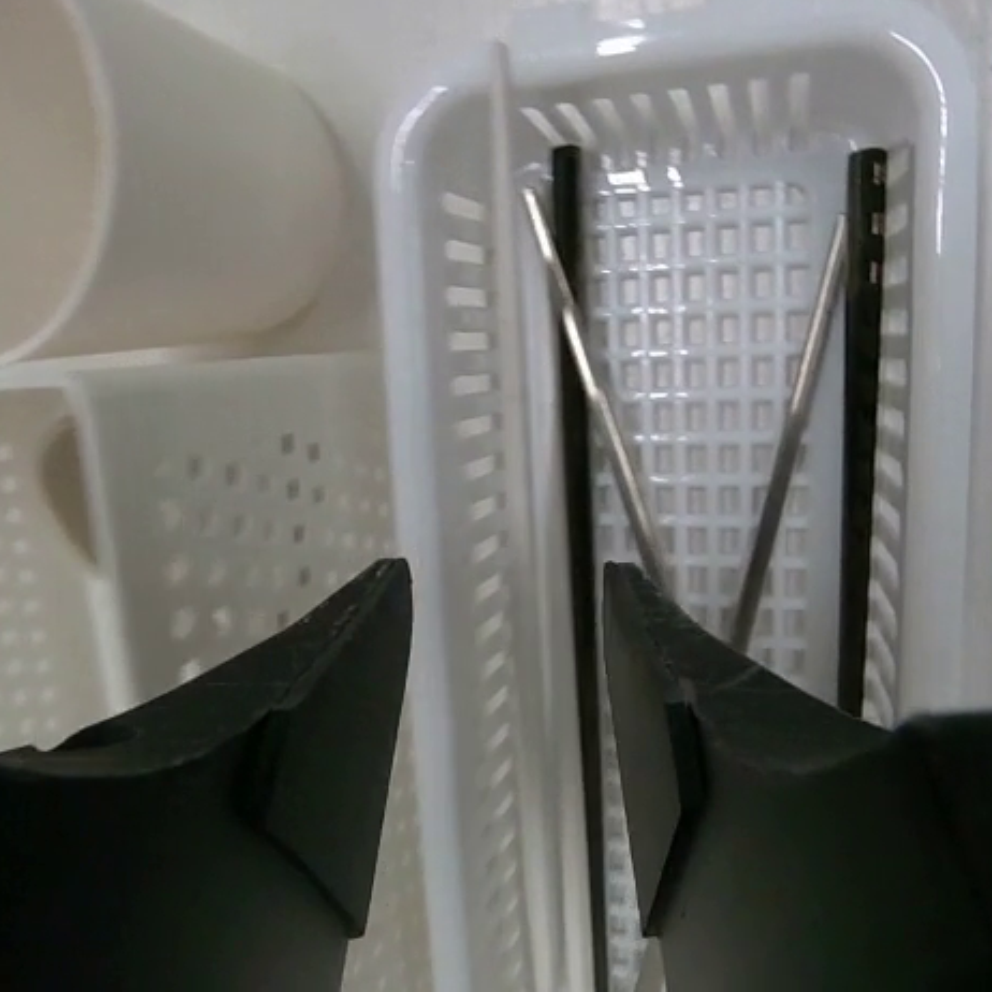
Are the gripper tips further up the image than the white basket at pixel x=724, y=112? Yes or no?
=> No
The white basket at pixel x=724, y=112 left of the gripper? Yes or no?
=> No
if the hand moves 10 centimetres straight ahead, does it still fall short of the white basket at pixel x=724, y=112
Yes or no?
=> No
